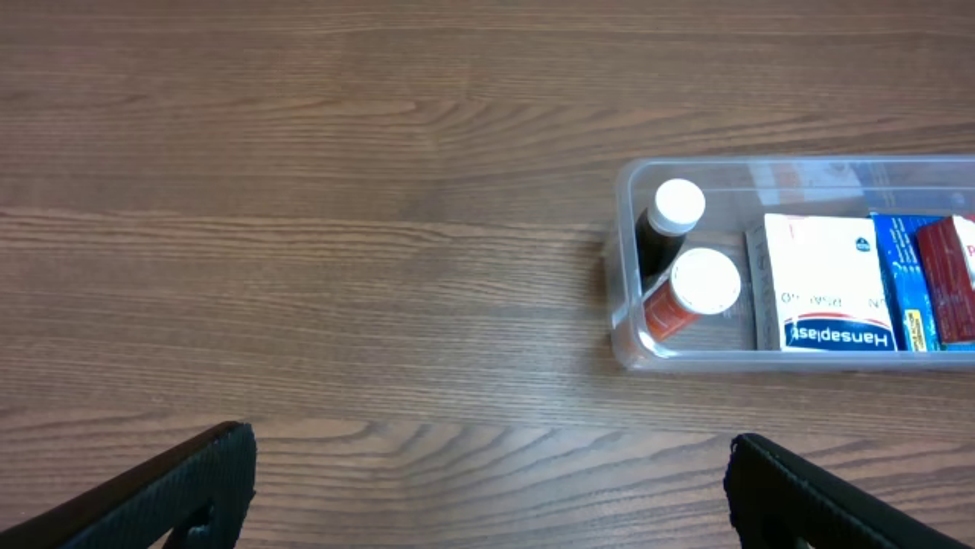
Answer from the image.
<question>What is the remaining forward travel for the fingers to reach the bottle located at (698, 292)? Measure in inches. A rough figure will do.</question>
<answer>6 inches.</answer>
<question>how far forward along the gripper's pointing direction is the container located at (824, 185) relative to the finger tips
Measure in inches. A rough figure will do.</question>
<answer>10 inches.</answer>
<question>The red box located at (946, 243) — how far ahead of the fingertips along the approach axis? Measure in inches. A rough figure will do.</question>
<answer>10 inches.</answer>
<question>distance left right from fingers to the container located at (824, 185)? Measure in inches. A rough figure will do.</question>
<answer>9 inches to the right.</answer>
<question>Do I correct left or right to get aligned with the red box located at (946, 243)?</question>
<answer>Right.</answer>
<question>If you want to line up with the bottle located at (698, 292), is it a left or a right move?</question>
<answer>Right.</answer>
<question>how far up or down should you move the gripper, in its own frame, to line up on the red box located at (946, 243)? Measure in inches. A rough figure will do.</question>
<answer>2 inches down.</answer>
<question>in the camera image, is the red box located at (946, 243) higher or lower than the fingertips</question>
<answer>Higher.</answer>
